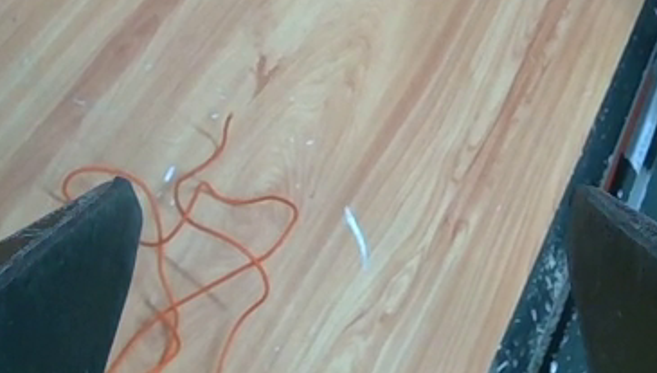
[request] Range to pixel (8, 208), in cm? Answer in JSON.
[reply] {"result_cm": 34}
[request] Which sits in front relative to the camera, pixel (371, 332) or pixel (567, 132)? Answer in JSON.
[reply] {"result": "pixel (371, 332)"}
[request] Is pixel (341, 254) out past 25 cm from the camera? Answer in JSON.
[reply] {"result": true}
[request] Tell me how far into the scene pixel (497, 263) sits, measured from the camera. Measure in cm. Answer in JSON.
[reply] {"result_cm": 46}
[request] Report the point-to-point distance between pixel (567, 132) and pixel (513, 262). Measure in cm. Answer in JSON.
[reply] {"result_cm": 10}
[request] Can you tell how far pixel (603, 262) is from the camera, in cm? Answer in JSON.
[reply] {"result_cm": 13}
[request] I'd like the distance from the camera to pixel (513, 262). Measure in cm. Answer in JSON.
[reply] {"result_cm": 47}
